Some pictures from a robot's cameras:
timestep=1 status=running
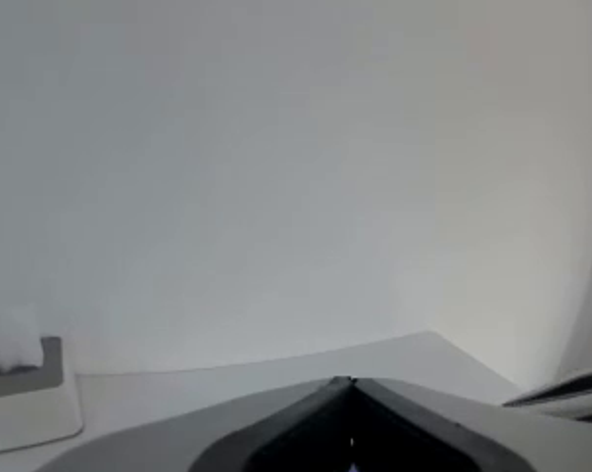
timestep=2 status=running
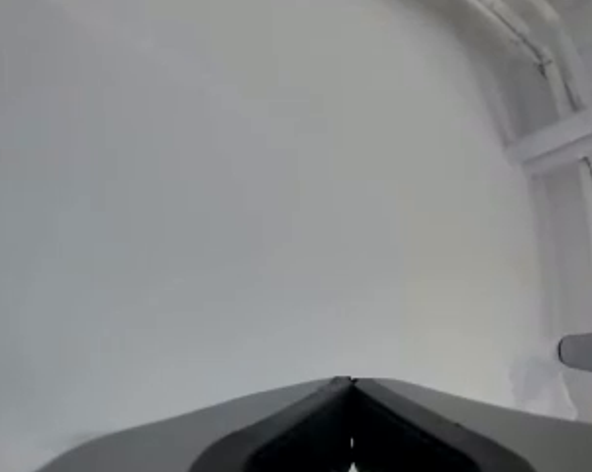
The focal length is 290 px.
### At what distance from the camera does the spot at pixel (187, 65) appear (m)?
Approximately 0.797 m.

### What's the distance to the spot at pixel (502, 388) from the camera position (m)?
Approximately 0.981 m.

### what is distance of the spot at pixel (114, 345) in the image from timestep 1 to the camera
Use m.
Approximately 0.388 m.

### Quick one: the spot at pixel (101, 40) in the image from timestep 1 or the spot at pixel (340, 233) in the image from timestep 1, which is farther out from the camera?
The spot at pixel (340, 233) in the image from timestep 1.

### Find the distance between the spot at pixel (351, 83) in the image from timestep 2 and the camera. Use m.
Approximately 1.002 m.

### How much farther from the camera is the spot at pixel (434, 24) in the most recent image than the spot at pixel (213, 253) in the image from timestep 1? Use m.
0.921 m.

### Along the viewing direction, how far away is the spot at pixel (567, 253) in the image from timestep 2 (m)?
Approximately 1.254 m.

